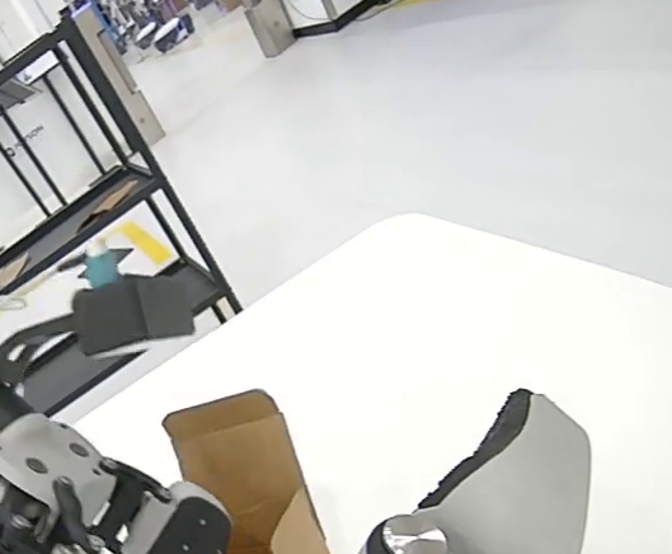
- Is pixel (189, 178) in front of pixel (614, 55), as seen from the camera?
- no
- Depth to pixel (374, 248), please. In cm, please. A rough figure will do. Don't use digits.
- seventy-nine centimetres
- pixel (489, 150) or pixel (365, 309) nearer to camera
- pixel (365, 309)
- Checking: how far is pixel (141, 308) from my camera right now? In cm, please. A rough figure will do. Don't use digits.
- twenty-six centimetres
